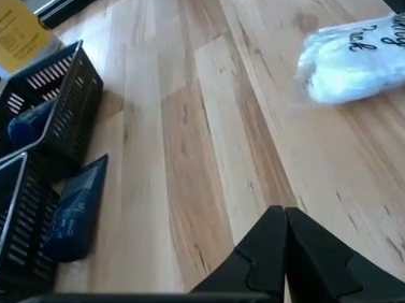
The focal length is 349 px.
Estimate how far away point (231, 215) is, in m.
0.224
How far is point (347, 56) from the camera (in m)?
0.223
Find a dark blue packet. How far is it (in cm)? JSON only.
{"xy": [78, 204], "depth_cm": 27.0}
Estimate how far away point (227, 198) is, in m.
0.233
